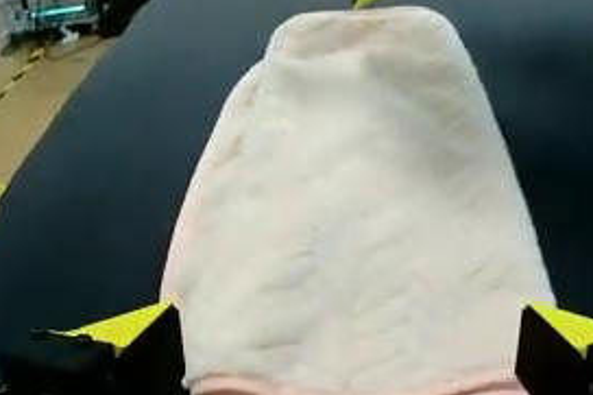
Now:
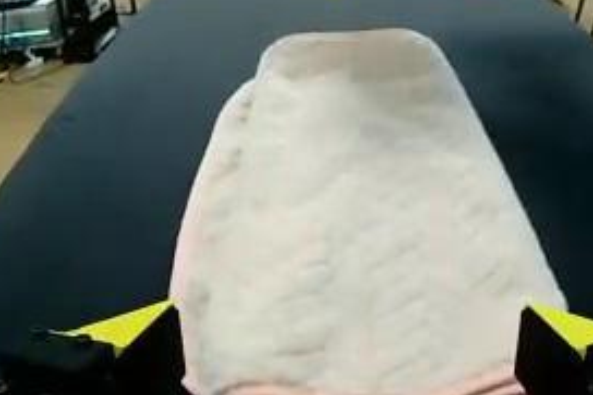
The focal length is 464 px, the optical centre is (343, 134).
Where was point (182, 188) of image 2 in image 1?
[185, 175]
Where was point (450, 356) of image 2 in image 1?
[424, 357]
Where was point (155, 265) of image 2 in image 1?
[157, 254]
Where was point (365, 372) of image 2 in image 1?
[337, 367]
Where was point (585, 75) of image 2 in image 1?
out of view
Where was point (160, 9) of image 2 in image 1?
out of view
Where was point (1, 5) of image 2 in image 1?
out of view
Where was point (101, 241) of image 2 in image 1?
[108, 226]
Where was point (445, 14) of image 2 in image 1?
out of view
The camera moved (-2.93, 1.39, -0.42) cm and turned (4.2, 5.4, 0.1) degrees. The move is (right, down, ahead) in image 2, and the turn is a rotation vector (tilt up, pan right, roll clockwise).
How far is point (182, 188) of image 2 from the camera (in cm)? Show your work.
In image 1: (185, 175)
Lens distortion: too large to triangulate
Estimated depth ≈ 31.3 cm
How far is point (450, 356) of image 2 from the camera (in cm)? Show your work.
In image 1: (424, 357)
Lens distortion: too large to triangulate
Estimated depth ≈ 19.0 cm
